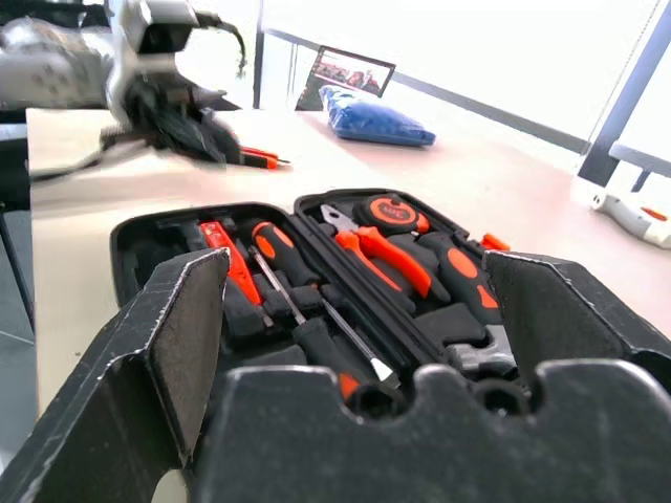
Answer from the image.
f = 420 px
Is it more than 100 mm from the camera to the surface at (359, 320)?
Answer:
Yes
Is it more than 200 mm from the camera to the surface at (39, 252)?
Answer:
Yes
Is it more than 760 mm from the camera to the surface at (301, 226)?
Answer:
No
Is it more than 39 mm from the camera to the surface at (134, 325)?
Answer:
Yes
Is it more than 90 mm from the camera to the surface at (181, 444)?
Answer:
No
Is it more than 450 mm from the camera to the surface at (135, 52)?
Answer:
No
